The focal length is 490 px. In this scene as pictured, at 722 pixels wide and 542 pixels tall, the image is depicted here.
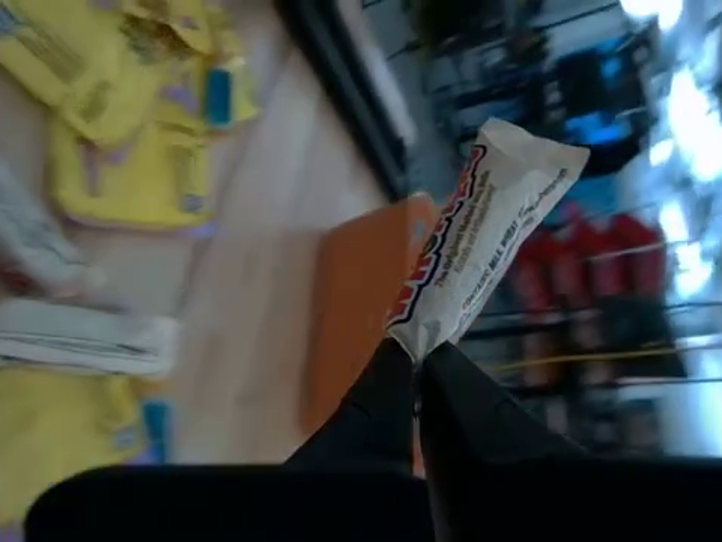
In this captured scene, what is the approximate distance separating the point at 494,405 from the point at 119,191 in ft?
0.635

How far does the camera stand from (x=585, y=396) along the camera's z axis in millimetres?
3155

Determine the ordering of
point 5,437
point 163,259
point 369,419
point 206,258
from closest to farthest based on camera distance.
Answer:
point 369,419 → point 5,437 → point 163,259 → point 206,258

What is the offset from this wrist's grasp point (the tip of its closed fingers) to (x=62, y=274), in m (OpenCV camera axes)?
(-0.116, -0.018, 0.063)

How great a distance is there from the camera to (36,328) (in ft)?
0.516

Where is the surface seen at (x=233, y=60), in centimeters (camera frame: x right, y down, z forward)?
(-7.5, -12.4, 28.8)

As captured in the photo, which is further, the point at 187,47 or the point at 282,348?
the point at 282,348

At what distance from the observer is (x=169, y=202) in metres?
0.232

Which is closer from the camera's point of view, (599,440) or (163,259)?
(163,259)

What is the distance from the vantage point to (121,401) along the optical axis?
19.1 centimetres

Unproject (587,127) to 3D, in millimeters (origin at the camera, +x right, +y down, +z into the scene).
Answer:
(1891, -1200, 4091)

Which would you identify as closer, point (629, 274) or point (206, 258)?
point (206, 258)

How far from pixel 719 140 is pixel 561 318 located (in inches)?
72.79

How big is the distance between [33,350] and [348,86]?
0.360m

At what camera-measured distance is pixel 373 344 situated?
0.318 m

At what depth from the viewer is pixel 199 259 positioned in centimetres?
26.1

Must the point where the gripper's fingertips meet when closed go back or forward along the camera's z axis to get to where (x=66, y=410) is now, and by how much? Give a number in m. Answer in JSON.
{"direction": "forward", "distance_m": 0.061}

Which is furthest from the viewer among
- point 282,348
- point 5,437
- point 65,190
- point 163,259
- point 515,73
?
point 515,73

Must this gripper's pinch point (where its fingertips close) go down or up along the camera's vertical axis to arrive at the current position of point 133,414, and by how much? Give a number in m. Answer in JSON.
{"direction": "down", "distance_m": 0.039}

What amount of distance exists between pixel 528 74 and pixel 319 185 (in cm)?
462.0

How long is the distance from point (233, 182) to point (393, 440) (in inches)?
10.23

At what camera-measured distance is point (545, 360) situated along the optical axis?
9.715ft

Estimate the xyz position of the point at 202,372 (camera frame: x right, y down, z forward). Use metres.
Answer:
(-0.082, 0.053, 0.252)

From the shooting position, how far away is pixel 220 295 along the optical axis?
27.2cm

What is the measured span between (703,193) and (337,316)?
4.169m

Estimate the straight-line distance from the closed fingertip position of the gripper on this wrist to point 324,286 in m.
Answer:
0.260

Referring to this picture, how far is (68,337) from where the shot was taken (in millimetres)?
166
